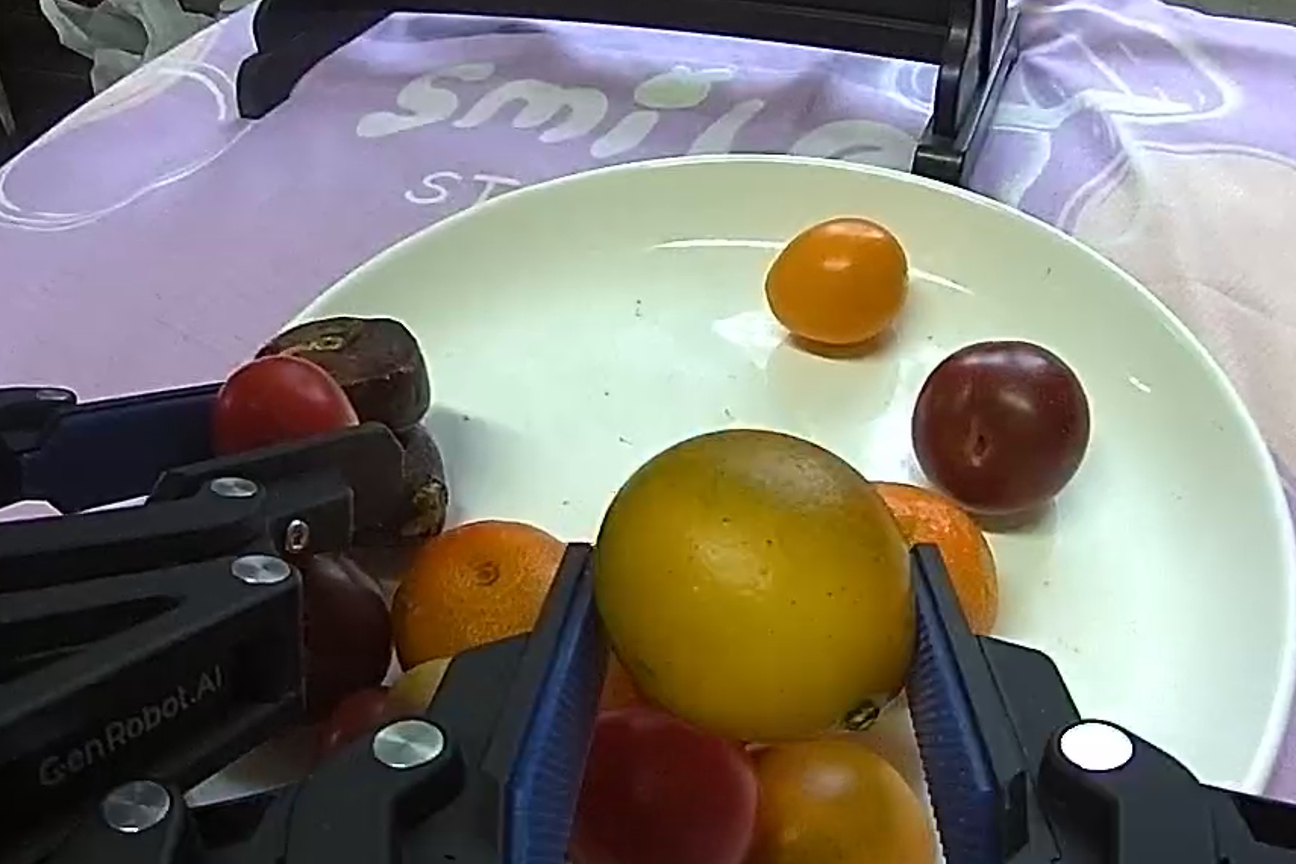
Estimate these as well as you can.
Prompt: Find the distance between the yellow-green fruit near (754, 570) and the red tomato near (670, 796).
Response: approx 42 mm

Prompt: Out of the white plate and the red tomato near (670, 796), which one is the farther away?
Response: Looks like the white plate.

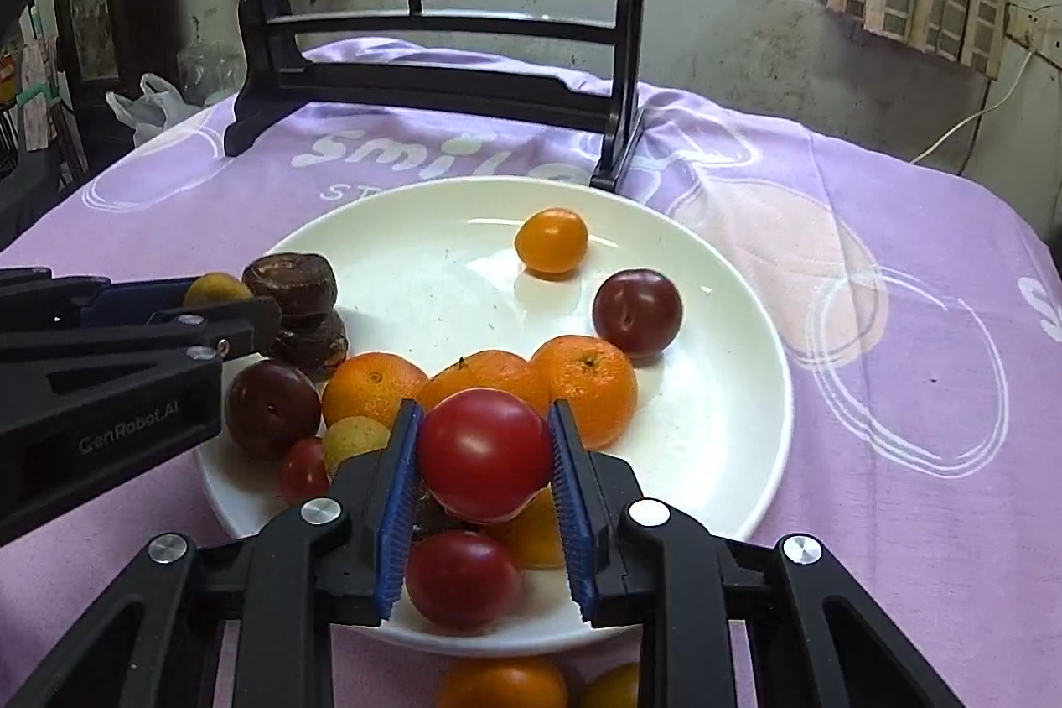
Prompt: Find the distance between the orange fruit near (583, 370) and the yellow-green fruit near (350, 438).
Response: approx 84 mm

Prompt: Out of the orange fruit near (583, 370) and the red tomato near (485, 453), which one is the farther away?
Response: Looks like the orange fruit.

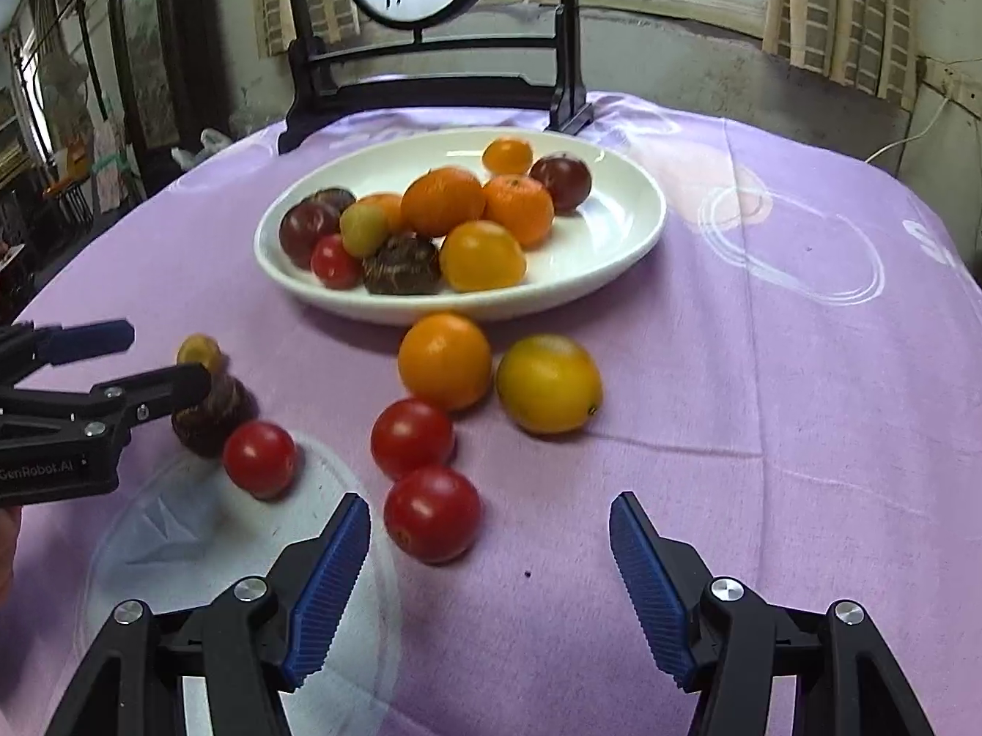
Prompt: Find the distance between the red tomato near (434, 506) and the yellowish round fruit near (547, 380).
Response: approx 60 mm

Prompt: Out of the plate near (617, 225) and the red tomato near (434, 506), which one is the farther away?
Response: Looks like the plate.

